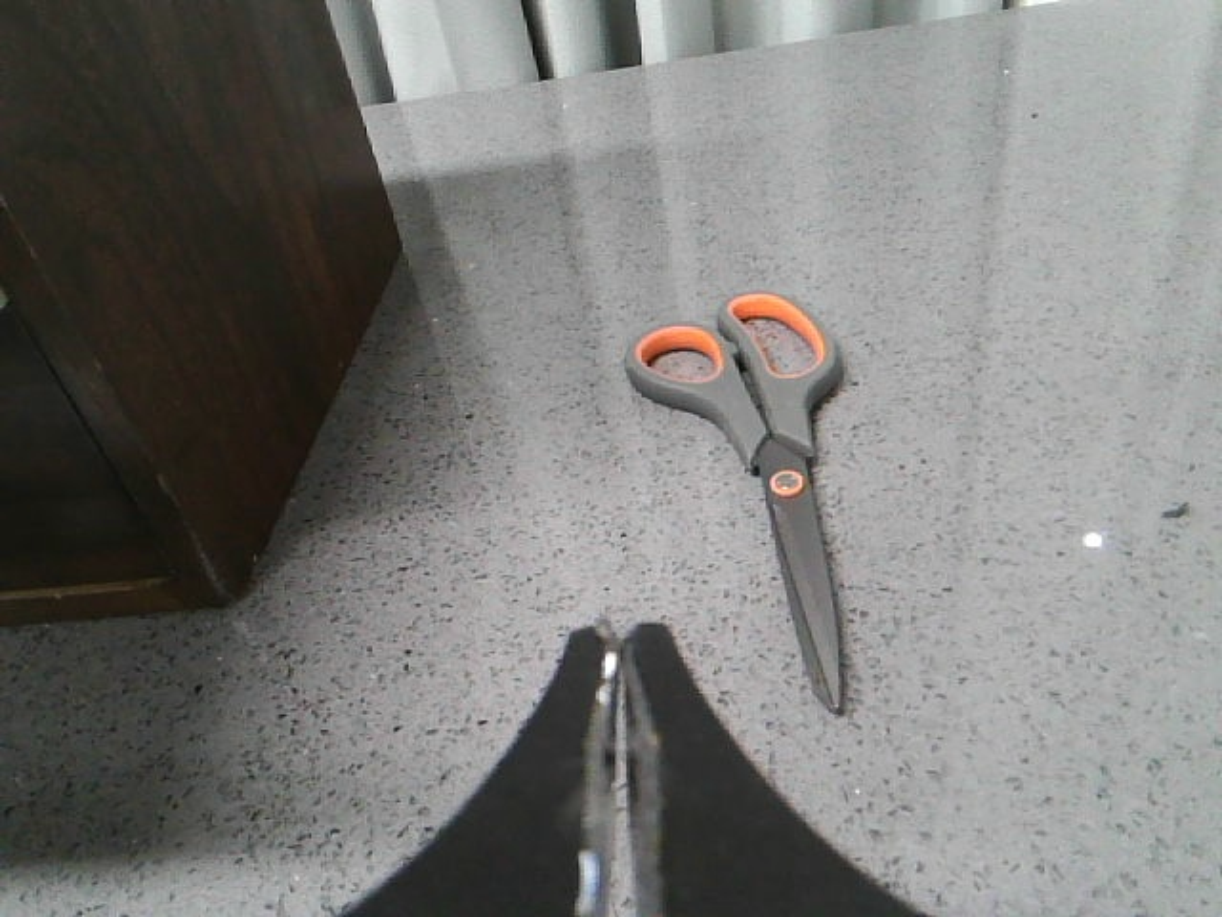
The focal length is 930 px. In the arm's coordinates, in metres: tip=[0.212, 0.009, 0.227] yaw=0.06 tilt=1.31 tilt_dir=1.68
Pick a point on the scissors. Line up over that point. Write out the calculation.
Scissors: at (760, 430)
Going straight down, the gripper lands: below the image
Gap right in the image ≈ 0.035 m
Gap up in the image ≈ 0.186 m
Image right, in the arm's axes = (cos(yaw), sin(yaw)) = (cos(0.06), sin(0.06)) = (0.998, 0.060)
Image up, in the arm's axes = (-sin(yaw), cos(yaw)) = (-0.060, 0.998)
Move = gap right × image right + gap up × image up = 0.035 × (0.998, 0.060) + 0.186 × (-0.060, 0.998) = (0.024, 0.188) m
Goal = tip + move = (0.212, 0.009) + (0.024, 0.188) = (0.236, 0.197) m
Distance to move = √(0.024² + 0.188²) = 0.190 m
Lined up to begin with (within 0.02 m)? 0.190 ≥ 0.02, so no
